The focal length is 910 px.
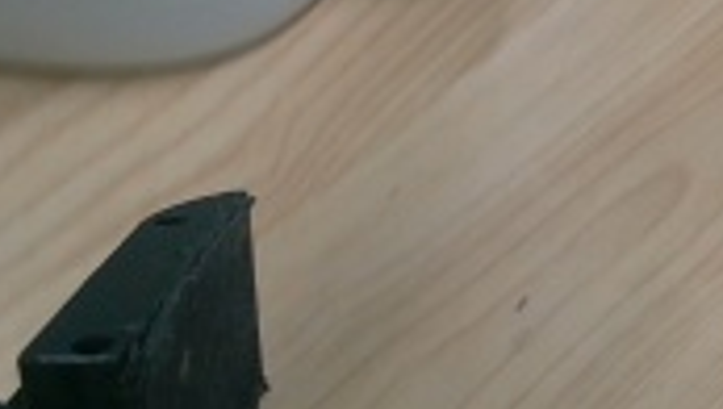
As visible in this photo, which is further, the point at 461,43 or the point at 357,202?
the point at 461,43

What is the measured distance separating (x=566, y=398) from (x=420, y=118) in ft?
0.220

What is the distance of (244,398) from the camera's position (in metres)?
0.104

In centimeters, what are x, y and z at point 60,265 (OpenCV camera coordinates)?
(-5.5, 1.2, 17.5)

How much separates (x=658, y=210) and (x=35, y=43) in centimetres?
12.8

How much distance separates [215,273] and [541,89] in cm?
11.6

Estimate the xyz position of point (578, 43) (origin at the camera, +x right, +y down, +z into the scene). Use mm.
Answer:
(48, -35, 200)

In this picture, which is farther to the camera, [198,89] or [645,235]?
[198,89]

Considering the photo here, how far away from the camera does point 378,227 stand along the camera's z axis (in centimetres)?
17.6

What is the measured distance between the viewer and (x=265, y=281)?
6.71 inches

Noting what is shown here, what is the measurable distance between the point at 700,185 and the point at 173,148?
10.6cm

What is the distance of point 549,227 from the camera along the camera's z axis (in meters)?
0.174

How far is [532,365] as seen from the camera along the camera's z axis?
15.8cm

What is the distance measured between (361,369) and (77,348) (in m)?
0.088

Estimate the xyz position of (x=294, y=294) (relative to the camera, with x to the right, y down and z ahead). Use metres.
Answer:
(-0.012, 0.017, 0.169)

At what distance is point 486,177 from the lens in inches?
7.13

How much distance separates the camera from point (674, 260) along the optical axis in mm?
168

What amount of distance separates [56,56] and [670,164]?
127mm

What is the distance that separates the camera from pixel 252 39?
0.198 metres

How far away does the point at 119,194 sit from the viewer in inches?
7.19
